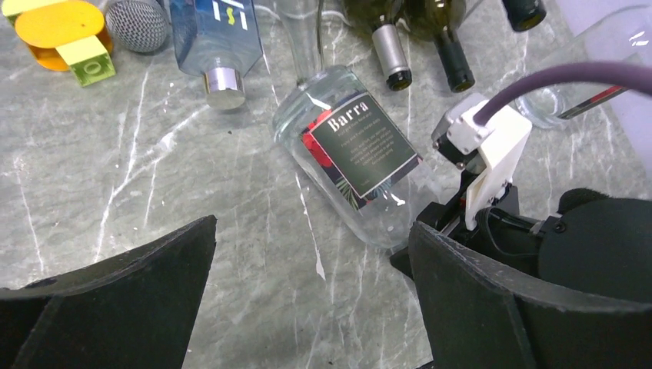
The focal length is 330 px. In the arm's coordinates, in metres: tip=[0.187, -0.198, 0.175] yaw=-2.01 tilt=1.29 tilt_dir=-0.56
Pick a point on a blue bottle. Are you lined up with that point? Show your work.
Blue bottle: pixel (218, 49)
Spot straight below the gripper: (250, 270)
Gap right in the image: about -0.054 m
Gap up in the image: about 0.168 m
Image right, in the arm's axes = (cos(yaw), sin(yaw)) = (cos(-2.01), sin(-2.01)) = (-0.425, -0.905)
Image up, in the arm's axes = (-sin(yaw), cos(yaw)) = (0.905, -0.425)
Move = gap right * image right + gap up * image up = -0.054 * (-0.425, -0.905) + 0.168 * (0.905, -0.425) = (0.175, -0.023) m
Target = tip + move = (0.187, -0.198) + (0.175, -0.023) = (0.362, -0.221) m
Distance to move = sqrt(0.175^2 + (-0.023)^2) = 0.177 m
Lined up (within 0.02 m)? 0.177 >= 0.02, so no
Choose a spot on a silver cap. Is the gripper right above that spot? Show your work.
Silver cap: pixel (223, 78)
Spot straight below the gripper: (250, 270)
Gap right in the image: about -0.046 m
Gap up in the image: about 0.148 m
Image right, in the arm's axes = (cos(yaw), sin(yaw)) = (cos(-2.01), sin(-2.01)) = (-0.425, -0.905)
Image up, in the arm's axes = (-sin(yaw), cos(yaw)) = (0.905, -0.425)
Move = gap right * image right + gap up * image up = -0.046 * (-0.425, -0.905) + 0.148 * (0.905, -0.425) = (0.153, -0.021) m
Target = tip + move = (0.187, -0.198) + (0.153, -0.021) = (0.340, -0.219) m
Distance to move = sqrt(0.153^2 + (-0.021)^2) = 0.154 m
Lined up (within 0.02 m)? 0.154 >= 0.02, so no
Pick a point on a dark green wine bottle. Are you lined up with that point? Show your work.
Dark green wine bottle: pixel (433, 15)
Spot straight below the gripper: (250, 270)
Gap right in the image: about 0.182 m
Gap up in the image: about 0.306 m
Image right, in the arm's axes = (cos(yaw), sin(yaw)) = (cos(-2.01), sin(-2.01)) = (-0.425, -0.905)
Image up, in the arm's axes = (-sin(yaw), cos(yaw)) = (0.905, -0.425)
Move = gap right * image right + gap up * image up = 0.182 * (-0.425, -0.905) + 0.306 * (0.905, -0.425) = (0.200, -0.295) m
Target = tip + move = (0.187, -0.198) + (0.200, -0.295) = (0.387, -0.493) m
Distance to move = sqrt(0.200^2 + (-0.295)^2) = 0.356 m
Lined up (within 0.02 m)? 0.356 >= 0.02, so no
